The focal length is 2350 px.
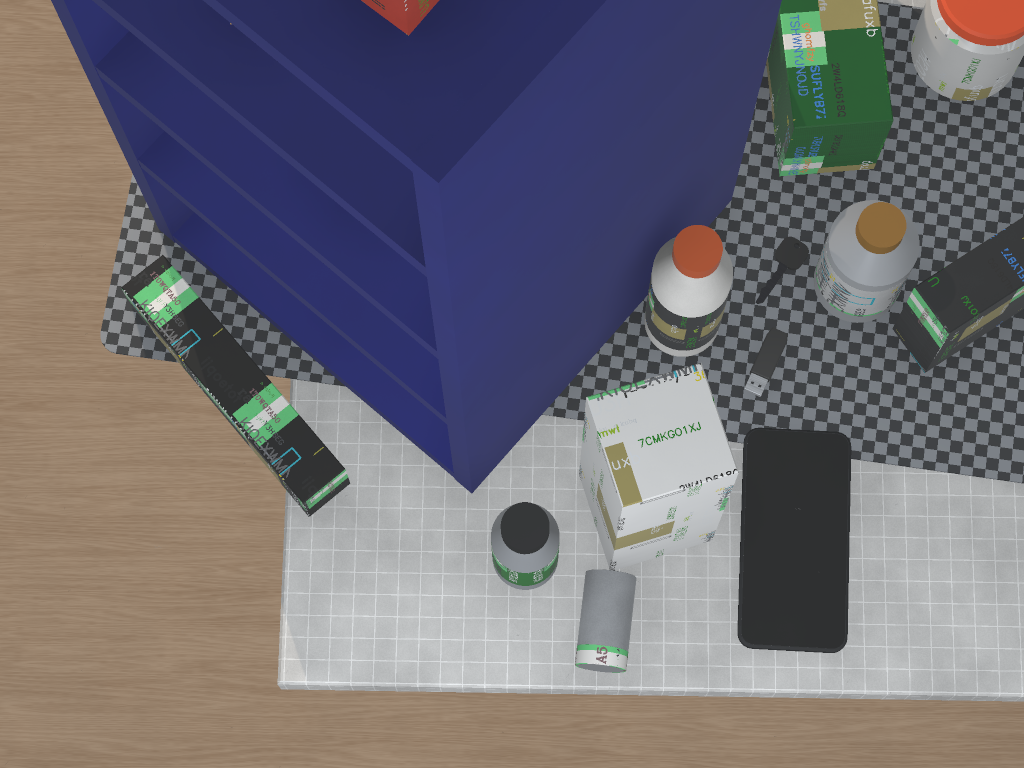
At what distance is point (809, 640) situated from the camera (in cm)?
150.5

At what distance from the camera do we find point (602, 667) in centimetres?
149.0

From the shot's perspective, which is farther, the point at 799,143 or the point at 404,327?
the point at 799,143

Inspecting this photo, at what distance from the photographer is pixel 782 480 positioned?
153.2 centimetres

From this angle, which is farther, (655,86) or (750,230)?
(750,230)

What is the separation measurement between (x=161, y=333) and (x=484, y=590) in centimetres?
26.8

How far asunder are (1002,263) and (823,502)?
0.633 ft

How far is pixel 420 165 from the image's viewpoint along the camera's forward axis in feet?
3.164

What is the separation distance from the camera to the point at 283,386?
251.3 cm

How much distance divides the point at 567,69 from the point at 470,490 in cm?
56.7

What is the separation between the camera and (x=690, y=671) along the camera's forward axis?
1.511 meters

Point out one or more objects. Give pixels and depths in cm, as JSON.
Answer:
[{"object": "phone", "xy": [794, 540], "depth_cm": 152.2}, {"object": "bottle", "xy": [688, 292], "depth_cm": 144.6}]

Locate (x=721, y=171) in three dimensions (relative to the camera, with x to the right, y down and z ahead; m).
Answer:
(0.132, -0.134, 1.484)

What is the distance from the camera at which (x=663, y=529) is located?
1440 mm

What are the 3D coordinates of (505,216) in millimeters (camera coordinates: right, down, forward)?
(-3, -78, 1096)

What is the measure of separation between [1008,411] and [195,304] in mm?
539

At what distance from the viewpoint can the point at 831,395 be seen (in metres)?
1.555

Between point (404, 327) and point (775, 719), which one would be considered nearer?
point (404, 327)
